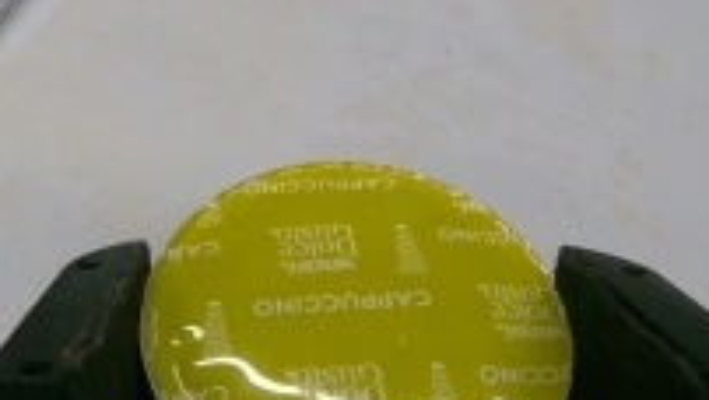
### Point to the round yellow capsule. It may not be in the frame, in which case answer "not visible".
(356,335)

